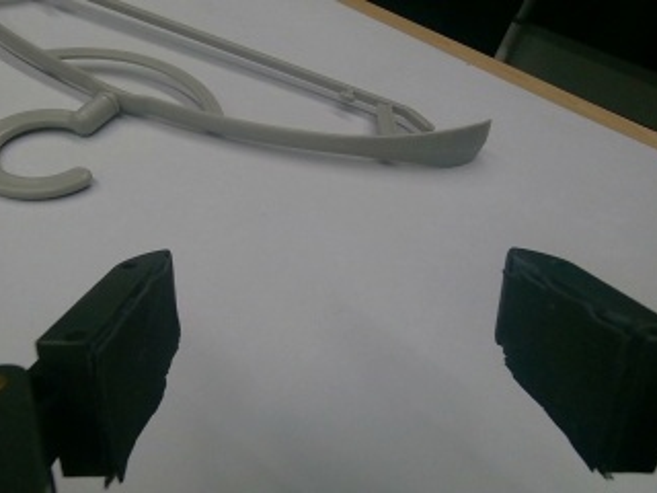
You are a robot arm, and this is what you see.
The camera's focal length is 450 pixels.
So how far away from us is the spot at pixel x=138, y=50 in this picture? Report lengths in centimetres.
About 30.3 cm.

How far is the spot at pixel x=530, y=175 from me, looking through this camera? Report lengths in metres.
That's 0.316 m.

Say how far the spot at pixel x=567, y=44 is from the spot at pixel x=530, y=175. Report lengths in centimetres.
About 153.8 cm.

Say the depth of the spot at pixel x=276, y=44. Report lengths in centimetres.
It's 36.0 cm away.

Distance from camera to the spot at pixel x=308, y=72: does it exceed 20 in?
No.

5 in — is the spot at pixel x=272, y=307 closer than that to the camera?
No.

